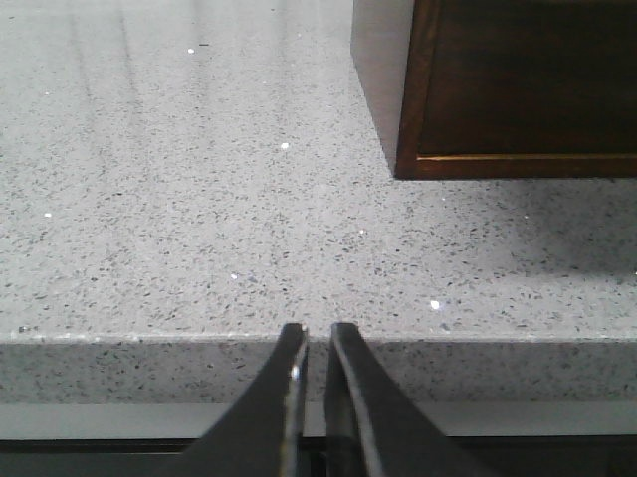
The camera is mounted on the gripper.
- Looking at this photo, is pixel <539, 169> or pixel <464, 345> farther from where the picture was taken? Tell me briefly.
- Pixel <539, 169>, I'd say.
